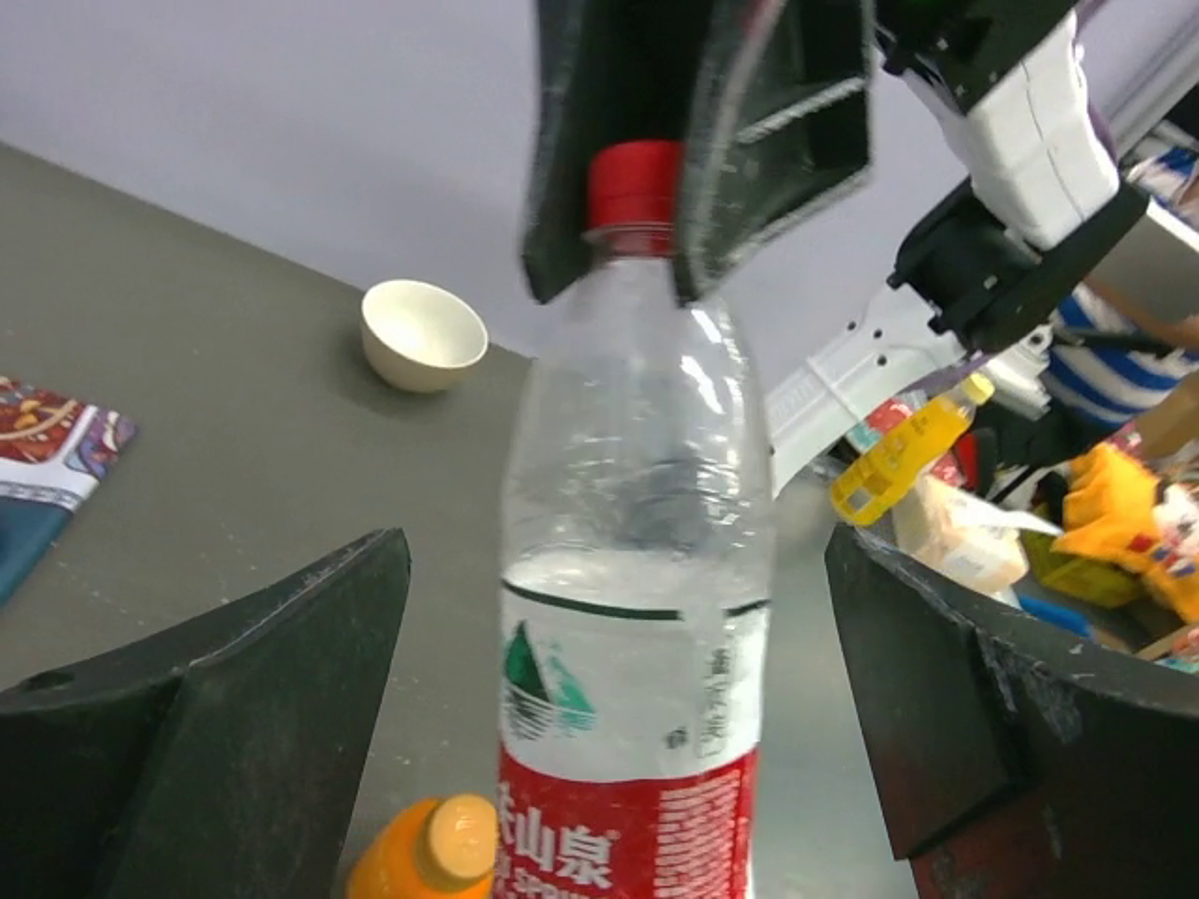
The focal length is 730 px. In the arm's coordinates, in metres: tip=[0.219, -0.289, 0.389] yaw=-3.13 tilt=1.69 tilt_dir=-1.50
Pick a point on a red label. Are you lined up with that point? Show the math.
Red label: at (626, 838)
Where the gripper would land if it went straight down: (581, 589)
Error right in the picture ≈ 0.025 m
Error up in the picture ≈ -0.037 m
Picture right, in the arm's axes = (cos(yaw), sin(yaw)) = (cos(-3.13), sin(-3.13)) = (-1.000, -0.012)
Picture up, in the arm's axes = (-sin(yaw), cos(yaw)) = (0.012, -1.000)
Move = error right * picture right + error up * picture up = 0.025 * (-1.000, -0.012) + (-0.037) * (0.012, -1.000) = (-0.025, 0.037) m
Target = tip + move = (0.219, -0.289) + (-0.025, 0.037) = (0.194, -0.252) m
Length of the move = sqrt((-0.025)^2 + 0.037^2) = 0.045 m
Lined up (within 0.02 m)? 0.045 >= 0.02, so no
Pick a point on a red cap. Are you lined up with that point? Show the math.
Red cap: at (634, 176)
Where the gripper would land if it went straight down: (581, 589)
Error right in the picture ≈ -0.018 m, ignoring height (the point only appears right of the landing spot because of the viewpoint)
Error up in the picture ≈ 0.061 m
Picture right, in the arm's axes = (cos(yaw), sin(yaw)) = (cos(-3.13), sin(-3.13)) = (-1.000, -0.012)
Picture up, in the arm's axes = (-sin(yaw), cos(yaw)) = (0.012, -1.000)
Move = error right * picture right + error up * picture up = -0.018 * (-1.000, -0.012) + 0.061 * (0.012, -1.000) = (0.019, -0.061) m
Target = tip + move = (0.219, -0.289) + (0.019, -0.061) = (0.238, -0.350) m
Length of the move = sqrt(0.019^2 + (-0.061)^2) = 0.064 m
Lined up (within 0.02 m)? 0.064 >= 0.02, so no
